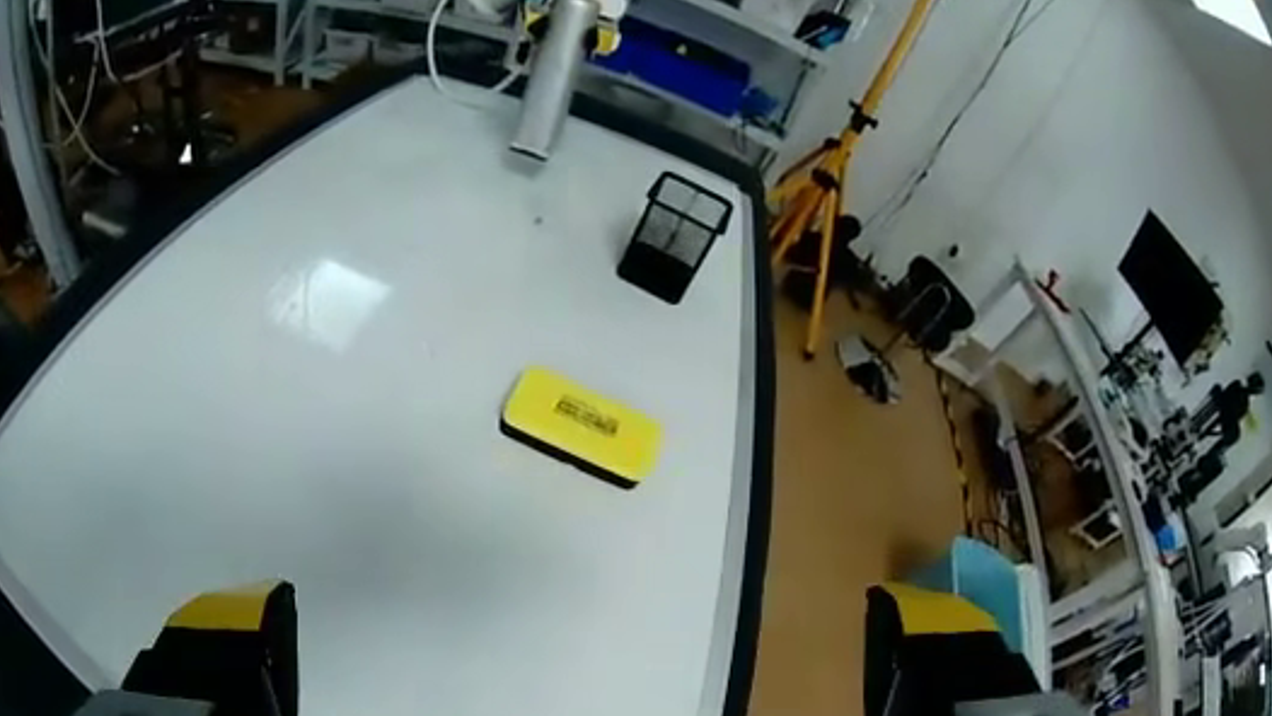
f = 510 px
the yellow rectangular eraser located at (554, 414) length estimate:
11.0 centimeters
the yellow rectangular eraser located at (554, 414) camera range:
35.1 centimeters
